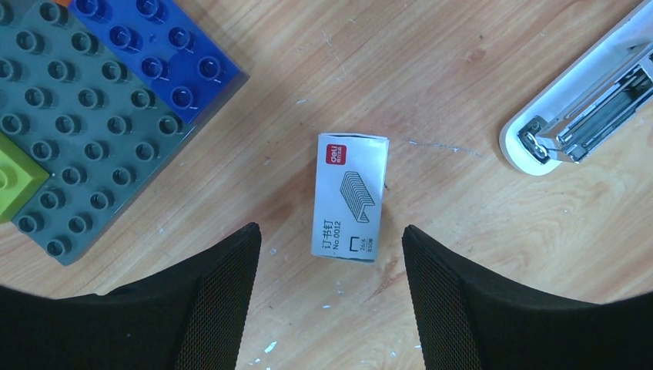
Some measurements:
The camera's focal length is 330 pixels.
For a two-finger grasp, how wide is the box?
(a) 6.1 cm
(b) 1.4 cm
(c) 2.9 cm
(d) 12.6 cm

(c) 2.9 cm

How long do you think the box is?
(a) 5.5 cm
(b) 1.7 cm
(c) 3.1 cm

(a) 5.5 cm

